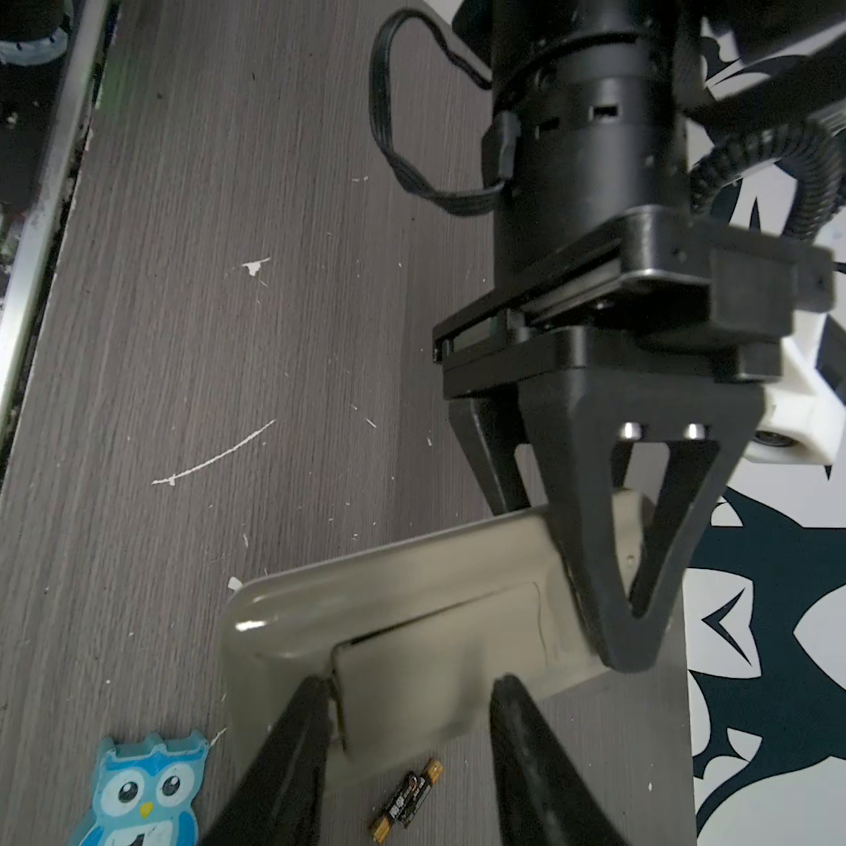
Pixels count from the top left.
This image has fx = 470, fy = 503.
Only counting the approach direction, the battery cover located at (449, 629) is forward of the fingertip plane by 0.020 m.
My fingers reach the batteries located at (407, 799) once I move 0.002 m to the left, 0.267 m down and 0.120 m forward.
In camera coordinates, the remote located at (428, 579) has a depth of 0.115 m.
The side offset from the fingertips to the battery cover located at (449, 629) works out to 0.010 m to the right.
From the fingertips, the distance to the blue owl tile located at (146, 792) comes to 0.214 m.
The alignment correction needed for the remote located at (428, 579) in the tool frame is 0.005 m to the right and 0.005 m up.
